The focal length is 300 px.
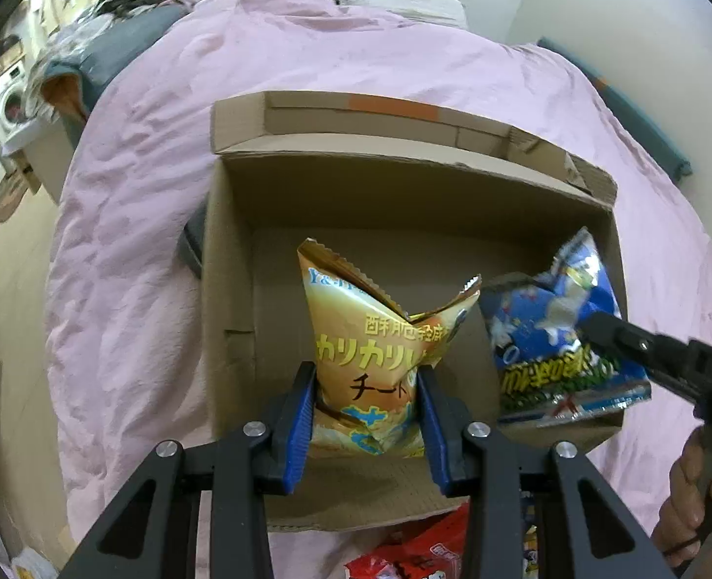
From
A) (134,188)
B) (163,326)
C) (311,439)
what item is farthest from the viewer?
(134,188)

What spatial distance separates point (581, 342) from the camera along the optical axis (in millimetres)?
128

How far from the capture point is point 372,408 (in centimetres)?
9.5

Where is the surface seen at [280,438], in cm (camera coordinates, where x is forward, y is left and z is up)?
(7.2, 2.0, -4.0)

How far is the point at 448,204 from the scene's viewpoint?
190 millimetres

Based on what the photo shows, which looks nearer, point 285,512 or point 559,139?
point 285,512

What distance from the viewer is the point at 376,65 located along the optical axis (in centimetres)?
53.1

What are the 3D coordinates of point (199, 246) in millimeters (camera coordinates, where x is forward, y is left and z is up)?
(236, 136, 38)

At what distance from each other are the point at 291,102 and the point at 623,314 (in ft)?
1.160

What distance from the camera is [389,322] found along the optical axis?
0.097 m

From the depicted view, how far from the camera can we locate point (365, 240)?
0.775 feet

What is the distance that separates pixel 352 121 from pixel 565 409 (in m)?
0.305

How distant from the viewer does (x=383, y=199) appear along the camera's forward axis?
0.595 ft

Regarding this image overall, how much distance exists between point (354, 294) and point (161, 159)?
1.075 feet

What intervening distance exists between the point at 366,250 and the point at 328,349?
0.487 ft

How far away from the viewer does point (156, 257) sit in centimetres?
24.5

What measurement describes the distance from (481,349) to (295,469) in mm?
194

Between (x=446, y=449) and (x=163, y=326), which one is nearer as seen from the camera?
(x=446, y=449)

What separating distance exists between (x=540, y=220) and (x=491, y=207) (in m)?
0.056

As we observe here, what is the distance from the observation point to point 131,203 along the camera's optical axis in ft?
0.823

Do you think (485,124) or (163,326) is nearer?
(163,326)

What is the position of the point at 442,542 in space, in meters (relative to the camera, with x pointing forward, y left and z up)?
(0.120, -0.048, -0.142)

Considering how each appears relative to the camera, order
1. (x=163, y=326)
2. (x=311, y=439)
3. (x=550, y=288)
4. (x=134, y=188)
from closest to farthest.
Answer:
(x=311, y=439), (x=550, y=288), (x=163, y=326), (x=134, y=188)
